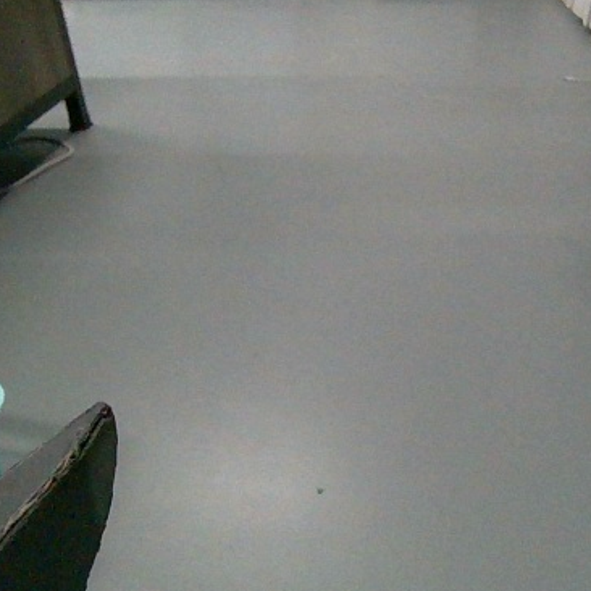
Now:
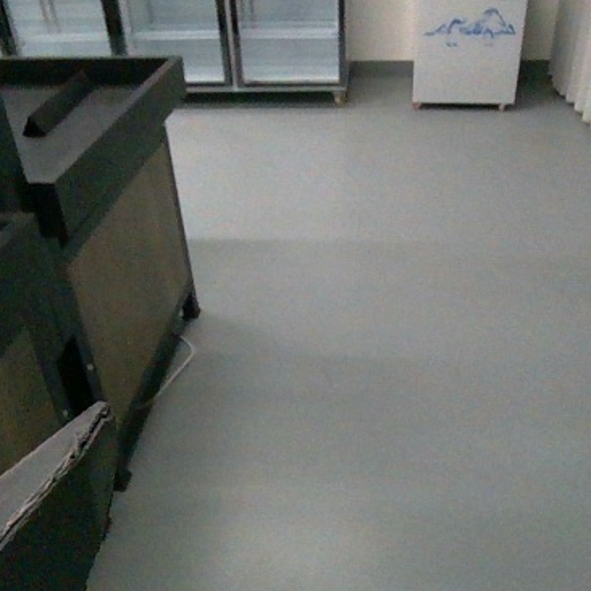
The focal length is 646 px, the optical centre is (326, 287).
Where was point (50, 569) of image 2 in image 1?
on the gripper
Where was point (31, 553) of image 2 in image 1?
on the gripper
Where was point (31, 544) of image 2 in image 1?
on the gripper
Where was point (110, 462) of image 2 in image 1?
on the gripper
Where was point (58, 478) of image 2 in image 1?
on the gripper
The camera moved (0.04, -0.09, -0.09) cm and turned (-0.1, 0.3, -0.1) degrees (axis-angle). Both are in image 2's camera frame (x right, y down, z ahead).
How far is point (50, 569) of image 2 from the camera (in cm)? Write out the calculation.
Match in image 1: it moves with the camera, so can't triangulate
Estimated depth ≈ 8.0 cm
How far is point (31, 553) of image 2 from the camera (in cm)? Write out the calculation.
Match in image 1: it moves with the camera, so can't triangulate
Estimated depth ≈ 7.6 cm
